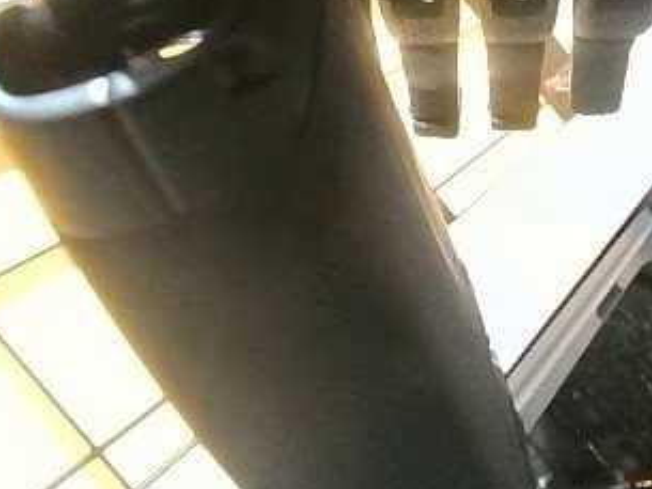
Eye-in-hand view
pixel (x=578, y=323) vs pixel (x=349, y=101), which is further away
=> Pixel (x=578, y=323).
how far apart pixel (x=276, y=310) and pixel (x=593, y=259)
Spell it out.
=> Three hundred eight millimetres.
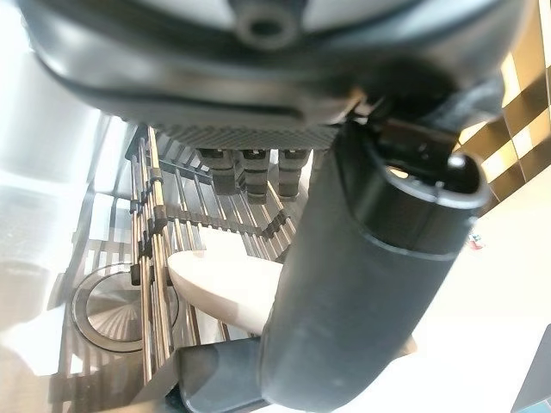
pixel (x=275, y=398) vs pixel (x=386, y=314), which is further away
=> Pixel (x=275, y=398).
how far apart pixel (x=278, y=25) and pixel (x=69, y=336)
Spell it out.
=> Four hundred forty-six millimetres.
